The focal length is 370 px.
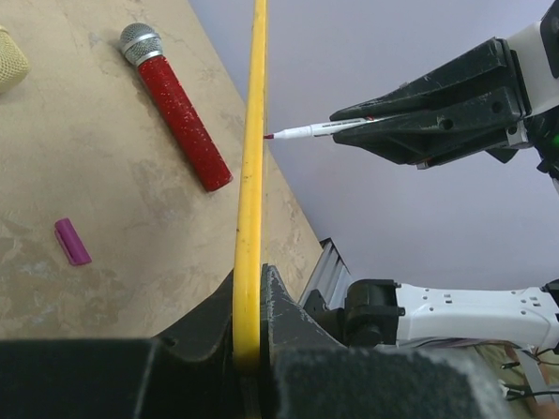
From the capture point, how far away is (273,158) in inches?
30.05

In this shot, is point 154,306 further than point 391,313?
No

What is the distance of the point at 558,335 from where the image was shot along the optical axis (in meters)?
0.436

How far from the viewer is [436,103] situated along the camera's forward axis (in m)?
0.274

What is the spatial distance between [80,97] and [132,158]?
0.264 ft

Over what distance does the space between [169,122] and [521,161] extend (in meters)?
0.609

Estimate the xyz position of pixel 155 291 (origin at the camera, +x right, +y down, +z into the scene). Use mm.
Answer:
(-123, 81, 361)

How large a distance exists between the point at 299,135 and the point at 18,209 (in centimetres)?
22.5

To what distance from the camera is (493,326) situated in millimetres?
455

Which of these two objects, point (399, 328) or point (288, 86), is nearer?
point (399, 328)

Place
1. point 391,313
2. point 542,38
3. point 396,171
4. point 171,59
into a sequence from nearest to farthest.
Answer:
point 542,38 → point 391,313 → point 171,59 → point 396,171

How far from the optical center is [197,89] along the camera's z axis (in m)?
0.596

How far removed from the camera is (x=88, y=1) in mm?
451

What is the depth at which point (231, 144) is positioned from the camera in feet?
2.032

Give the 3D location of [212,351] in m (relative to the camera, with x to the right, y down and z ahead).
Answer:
(-0.012, 0.025, 0.064)

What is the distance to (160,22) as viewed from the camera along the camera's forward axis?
58.1 cm

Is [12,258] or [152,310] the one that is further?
[152,310]

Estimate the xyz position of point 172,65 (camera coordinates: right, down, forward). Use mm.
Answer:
(-165, -222, 559)

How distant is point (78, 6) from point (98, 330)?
0.379 meters

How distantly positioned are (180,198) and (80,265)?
16.5cm

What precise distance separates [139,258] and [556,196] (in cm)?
71.4

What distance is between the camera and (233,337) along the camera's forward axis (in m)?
0.079

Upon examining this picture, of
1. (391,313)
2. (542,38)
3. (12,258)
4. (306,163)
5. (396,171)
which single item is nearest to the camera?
(542,38)
